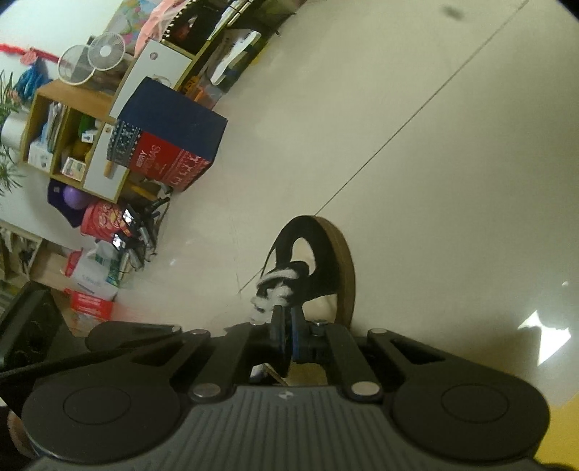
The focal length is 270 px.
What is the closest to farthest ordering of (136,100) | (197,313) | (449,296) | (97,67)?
(449,296) < (197,313) < (136,100) < (97,67)

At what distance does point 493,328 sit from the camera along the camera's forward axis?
13.9 centimetres

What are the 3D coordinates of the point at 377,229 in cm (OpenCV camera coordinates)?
(8.8, -1.4, 24.7)

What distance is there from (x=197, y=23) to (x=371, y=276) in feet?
3.449

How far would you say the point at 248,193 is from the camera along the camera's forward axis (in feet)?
1.556

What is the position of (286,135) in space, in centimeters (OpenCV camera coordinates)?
(0.2, -19.3, 44.7)

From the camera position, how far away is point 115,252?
5.542ft

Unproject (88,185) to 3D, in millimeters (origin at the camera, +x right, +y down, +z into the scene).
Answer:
(-961, -289, 1028)

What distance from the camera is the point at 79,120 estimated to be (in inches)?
34.28

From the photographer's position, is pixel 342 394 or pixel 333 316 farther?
pixel 333 316

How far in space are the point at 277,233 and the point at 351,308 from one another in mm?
168

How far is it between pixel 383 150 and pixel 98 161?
1223mm

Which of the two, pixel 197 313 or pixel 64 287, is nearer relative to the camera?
pixel 197 313

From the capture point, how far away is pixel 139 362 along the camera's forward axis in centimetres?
6.5

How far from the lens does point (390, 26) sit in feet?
1.067

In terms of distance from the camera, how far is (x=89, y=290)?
1.462 m

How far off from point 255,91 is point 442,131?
2.052 feet

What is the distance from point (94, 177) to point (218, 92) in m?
0.705

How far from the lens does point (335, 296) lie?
0.721 ft

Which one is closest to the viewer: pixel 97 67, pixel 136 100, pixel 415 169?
pixel 415 169

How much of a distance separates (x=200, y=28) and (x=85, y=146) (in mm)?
764

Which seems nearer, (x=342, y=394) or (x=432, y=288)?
(x=342, y=394)

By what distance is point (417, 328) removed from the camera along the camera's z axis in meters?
0.186
